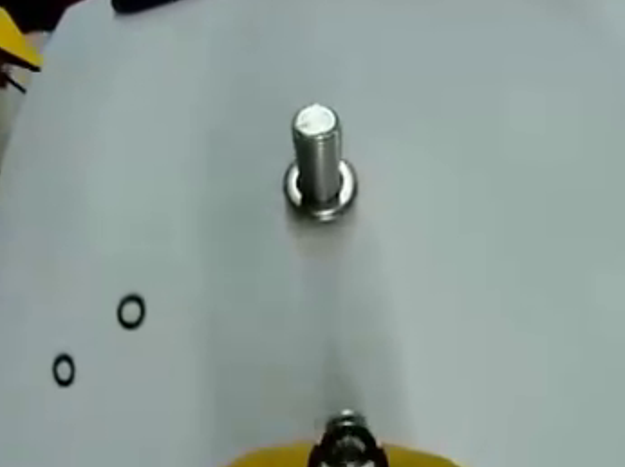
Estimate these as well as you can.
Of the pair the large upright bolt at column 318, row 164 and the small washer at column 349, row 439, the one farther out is the large upright bolt.
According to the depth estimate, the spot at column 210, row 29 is 26.7 centimeters from the camera.
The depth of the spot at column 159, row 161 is 21.9 centimeters.
